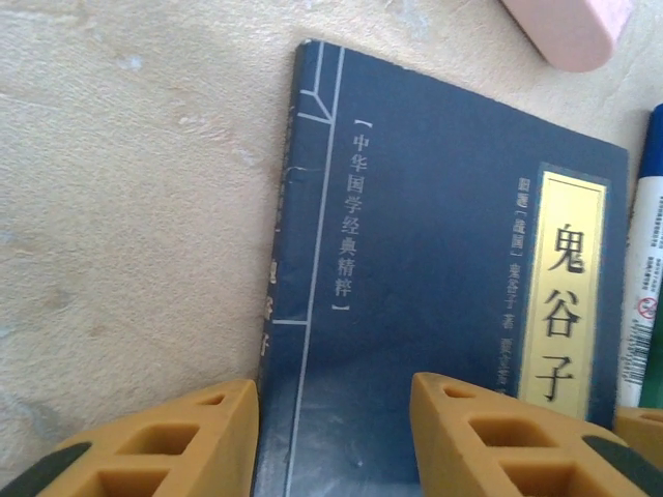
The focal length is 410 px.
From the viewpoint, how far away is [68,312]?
0.08m

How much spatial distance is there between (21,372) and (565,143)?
16.2 cm

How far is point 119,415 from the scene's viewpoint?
8.8 cm

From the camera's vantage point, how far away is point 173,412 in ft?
0.24

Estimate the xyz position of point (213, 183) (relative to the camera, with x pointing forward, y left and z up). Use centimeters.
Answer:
(9.5, 2.7, 1.5)

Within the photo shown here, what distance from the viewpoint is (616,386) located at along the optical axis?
14.4 centimetres

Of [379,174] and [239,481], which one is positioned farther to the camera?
[379,174]

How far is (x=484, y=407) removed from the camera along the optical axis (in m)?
0.07

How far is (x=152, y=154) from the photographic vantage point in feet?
0.29

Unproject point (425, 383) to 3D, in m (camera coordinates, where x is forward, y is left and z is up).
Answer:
(0.083, -0.020, -0.028)

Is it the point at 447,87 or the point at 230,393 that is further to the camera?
the point at 447,87

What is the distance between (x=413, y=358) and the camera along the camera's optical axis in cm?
10.9

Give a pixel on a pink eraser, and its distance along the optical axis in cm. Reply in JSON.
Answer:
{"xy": [571, 26], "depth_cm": 12.7}

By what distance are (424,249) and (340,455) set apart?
57 millimetres

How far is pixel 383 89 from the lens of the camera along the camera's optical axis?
0.340 feet

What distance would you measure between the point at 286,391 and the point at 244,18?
0.09m

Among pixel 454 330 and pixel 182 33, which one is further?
pixel 454 330

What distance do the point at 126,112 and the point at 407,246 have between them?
0.241 ft
